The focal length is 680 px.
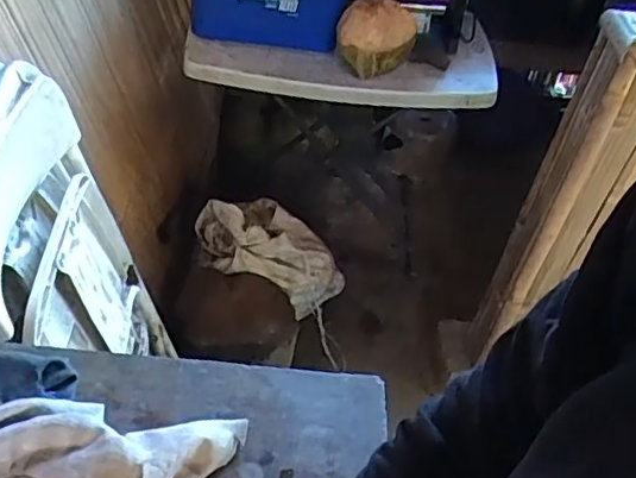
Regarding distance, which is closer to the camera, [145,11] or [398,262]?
[145,11]

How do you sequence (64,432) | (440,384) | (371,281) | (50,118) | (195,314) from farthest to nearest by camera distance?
(371,281), (440,384), (195,314), (50,118), (64,432)

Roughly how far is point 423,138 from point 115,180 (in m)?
1.213

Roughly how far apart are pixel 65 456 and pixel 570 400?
412 millimetres

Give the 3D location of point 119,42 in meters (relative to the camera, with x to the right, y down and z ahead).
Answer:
(-0.452, -0.447, 1.536)

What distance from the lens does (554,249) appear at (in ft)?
4.445

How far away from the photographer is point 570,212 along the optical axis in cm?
129.9

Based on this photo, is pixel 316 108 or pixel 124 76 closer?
pixel 124 76

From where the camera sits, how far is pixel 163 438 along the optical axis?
0.571 metres

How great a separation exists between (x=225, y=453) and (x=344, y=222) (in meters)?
1.445

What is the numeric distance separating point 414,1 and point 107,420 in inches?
51.15

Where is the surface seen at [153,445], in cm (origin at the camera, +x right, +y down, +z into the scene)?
(-13.7, 17.2, 56.0)

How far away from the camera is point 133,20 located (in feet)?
5.429

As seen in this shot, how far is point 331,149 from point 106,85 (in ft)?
2.888

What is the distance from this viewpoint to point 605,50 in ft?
3.683

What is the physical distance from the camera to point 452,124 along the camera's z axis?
7.715 feet

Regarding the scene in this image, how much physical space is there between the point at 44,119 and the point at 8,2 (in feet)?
1.046

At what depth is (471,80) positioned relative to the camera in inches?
62.08

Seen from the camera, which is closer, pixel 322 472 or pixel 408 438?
pixel 408 438

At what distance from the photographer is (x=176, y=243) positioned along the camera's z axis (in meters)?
1.607

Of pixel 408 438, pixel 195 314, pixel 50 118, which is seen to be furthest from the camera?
pixel 195 314

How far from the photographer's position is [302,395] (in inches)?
25.22

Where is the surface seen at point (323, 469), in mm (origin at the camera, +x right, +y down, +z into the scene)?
(5, 201, 591)
